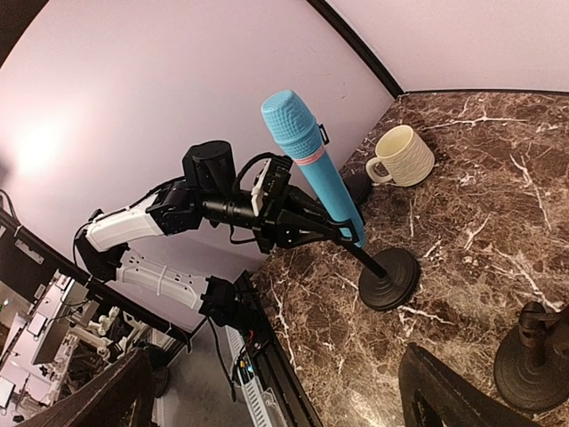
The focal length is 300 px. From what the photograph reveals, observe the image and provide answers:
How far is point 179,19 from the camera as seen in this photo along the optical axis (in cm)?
64.1

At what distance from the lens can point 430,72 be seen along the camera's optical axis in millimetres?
668

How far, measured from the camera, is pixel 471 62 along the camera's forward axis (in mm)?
526

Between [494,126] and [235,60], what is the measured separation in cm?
62.5

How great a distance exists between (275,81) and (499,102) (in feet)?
1.815

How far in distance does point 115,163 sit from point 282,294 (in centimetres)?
52.8

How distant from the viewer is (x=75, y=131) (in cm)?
63.9

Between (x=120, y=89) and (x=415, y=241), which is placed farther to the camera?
(x=120, y=89)

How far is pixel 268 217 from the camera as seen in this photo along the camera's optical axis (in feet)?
1.284

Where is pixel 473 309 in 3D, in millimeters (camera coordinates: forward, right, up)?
(331, 260, -125)

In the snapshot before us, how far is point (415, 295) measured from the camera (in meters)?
0.418

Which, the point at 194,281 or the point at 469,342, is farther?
the point at 194,281

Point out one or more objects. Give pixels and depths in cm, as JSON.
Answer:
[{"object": "blue microphone", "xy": [311, 164], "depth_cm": 29.7}, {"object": "cream mug", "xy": [402, 154], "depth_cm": 52.0}]

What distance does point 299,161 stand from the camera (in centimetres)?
29.4

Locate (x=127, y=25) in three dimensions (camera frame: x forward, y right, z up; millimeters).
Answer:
(605, -376, 476)

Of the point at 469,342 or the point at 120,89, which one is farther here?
the point at 120,89

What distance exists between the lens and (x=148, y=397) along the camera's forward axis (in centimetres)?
8.6

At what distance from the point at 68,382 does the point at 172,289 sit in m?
3.765
